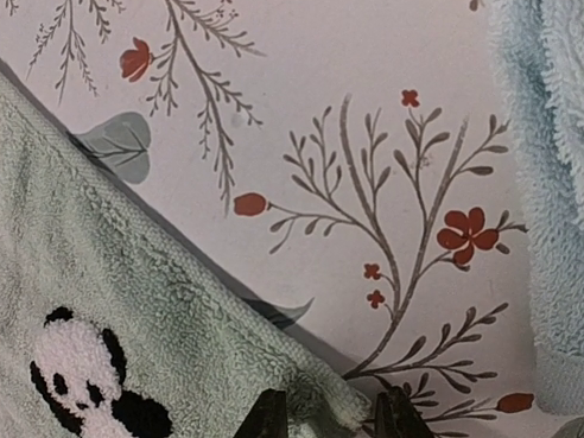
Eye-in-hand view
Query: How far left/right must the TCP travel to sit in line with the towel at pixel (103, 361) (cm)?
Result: 6.8 left
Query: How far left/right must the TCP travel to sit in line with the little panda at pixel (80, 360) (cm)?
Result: 7.8 left
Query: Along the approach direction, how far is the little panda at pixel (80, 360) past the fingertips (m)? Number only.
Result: 0.010
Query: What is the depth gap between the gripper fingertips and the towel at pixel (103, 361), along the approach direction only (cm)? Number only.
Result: 1.0
